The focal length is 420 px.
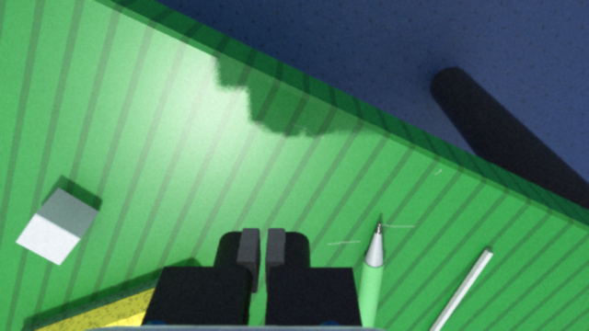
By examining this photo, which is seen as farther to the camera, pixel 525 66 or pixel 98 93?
pixel 525 66

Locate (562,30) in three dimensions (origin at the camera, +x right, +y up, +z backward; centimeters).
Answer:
(57.9, 29.1, -91.0)

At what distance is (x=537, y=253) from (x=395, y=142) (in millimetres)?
100

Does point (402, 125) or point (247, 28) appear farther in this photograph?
point (247, 28)

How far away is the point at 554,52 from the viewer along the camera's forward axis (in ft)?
3.063

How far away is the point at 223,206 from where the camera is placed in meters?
0.200

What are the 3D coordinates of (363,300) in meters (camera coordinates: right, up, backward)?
(0.035, -0.069, -0.217)

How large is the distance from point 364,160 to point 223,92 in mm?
68

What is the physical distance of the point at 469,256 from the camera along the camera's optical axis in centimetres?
21.4

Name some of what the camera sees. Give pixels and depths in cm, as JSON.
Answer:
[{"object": "pen", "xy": [371, 279], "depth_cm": 20.8}, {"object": "cube", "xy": [57, 226], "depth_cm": 18.1}]

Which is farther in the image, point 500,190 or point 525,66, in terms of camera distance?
point 525,66

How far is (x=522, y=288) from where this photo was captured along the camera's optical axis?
0.735 ft

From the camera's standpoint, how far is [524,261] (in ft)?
0.705

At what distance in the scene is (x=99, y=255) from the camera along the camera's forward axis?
0.216 m

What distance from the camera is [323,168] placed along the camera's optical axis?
18.9cm

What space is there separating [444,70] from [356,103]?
0.835 m

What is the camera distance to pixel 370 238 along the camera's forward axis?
208 mm

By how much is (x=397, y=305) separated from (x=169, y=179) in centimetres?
13.9
